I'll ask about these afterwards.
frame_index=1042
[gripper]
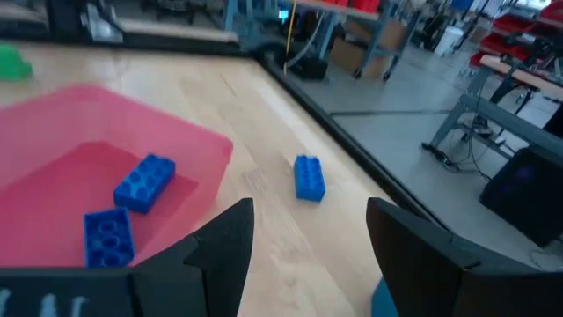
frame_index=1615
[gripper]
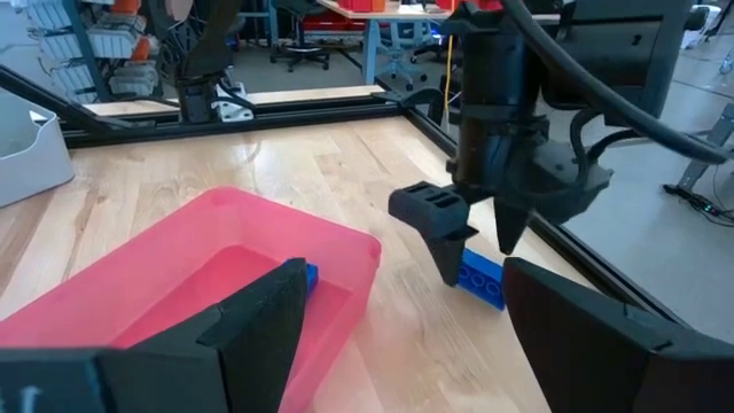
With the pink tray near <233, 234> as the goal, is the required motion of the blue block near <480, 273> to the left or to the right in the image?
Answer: left
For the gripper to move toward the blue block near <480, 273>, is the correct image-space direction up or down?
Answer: down
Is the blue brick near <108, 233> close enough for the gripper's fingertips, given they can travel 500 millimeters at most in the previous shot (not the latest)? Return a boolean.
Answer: True
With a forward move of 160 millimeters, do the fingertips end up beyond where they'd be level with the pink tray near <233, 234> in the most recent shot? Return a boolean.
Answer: False
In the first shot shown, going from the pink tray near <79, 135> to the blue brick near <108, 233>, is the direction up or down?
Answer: down
